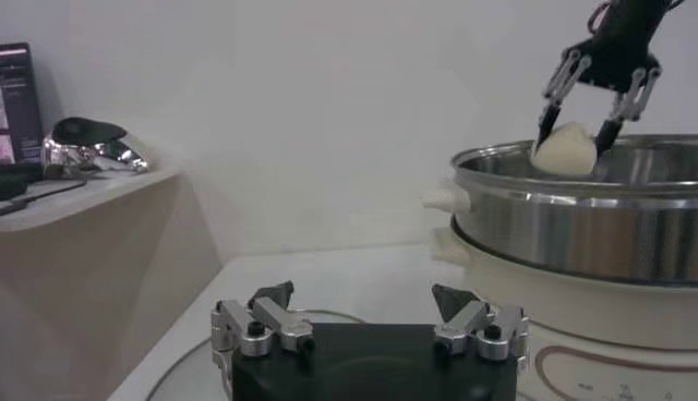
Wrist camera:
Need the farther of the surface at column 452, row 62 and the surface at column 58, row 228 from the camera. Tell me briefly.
Probably the surface at column 58, row 228.
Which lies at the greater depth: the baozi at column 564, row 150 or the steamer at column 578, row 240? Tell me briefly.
The baozi, by depth.
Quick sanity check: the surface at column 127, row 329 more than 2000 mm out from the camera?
no
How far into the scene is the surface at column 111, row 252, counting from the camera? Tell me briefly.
About 793 mm from the camera.
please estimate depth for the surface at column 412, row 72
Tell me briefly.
About 665 mm.
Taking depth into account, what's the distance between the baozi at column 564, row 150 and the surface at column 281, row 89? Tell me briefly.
About 493 mm.
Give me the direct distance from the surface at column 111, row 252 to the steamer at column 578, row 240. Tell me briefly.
Looks like 883 mm.
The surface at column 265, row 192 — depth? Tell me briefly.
741 mm, roughly.
